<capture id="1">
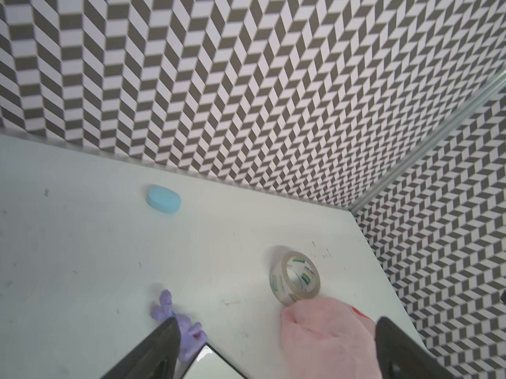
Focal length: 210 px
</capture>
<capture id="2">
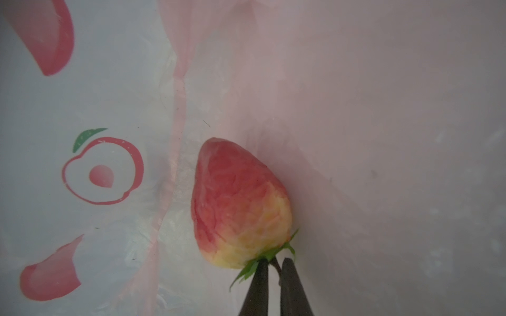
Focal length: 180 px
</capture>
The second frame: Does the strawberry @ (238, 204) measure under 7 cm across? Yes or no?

yes

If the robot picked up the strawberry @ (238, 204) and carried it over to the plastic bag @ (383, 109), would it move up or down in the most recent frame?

up

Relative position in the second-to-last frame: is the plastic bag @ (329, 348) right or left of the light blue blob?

right

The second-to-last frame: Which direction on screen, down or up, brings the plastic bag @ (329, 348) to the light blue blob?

up

